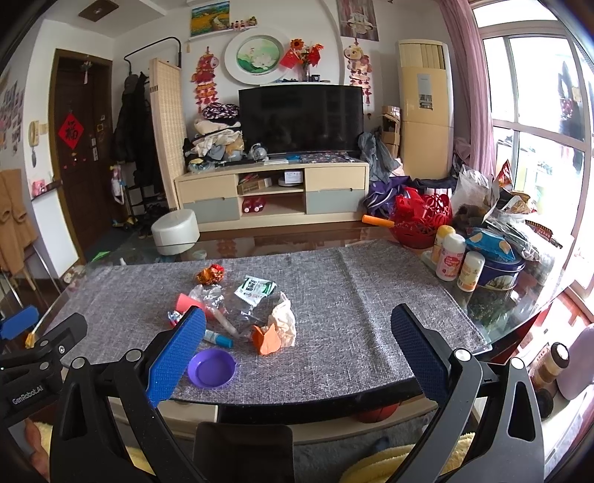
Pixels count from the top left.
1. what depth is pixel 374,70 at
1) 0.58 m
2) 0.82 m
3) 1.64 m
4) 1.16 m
3)
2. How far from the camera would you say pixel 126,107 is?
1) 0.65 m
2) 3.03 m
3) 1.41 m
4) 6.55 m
3)
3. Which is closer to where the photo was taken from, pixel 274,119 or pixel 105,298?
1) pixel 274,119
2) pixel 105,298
2)
